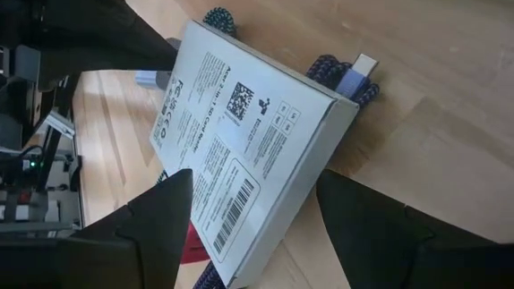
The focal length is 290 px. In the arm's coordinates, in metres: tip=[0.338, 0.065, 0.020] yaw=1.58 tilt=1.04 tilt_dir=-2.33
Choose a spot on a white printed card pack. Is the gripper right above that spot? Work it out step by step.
White printed card pack: pixel (245, 147)
Spot straight below the gripper: (256, 180)
Gap right in the image ≈ -0.003 m
Gap up in the image ≈ 0.012 m
Image right, in the arm's axes = (cos(yaw), sin(yaw)) = (cos(1.58), sin(1.58)) = (-0.009, 1.000)
Image up, in the arm's axes = (-sin(yaw), cos(yaw)) = (-1.000, -0.009)
Move = gap right × image right + gap up × image up = -0.003 × (-0.009, 1.000) + 0.012 × (-1.000, -0.009) = (-0.012, -0.003) m
New position = tip + move = (0.338, 0.065) + (-0.012, -0.003) = (0.326, 0.062) m
Length of the move = √((-0.012)² + (-0.003)²) = 0.012 m
Lined up (within 0.02 m)? 0.012 < 0.02, so yes
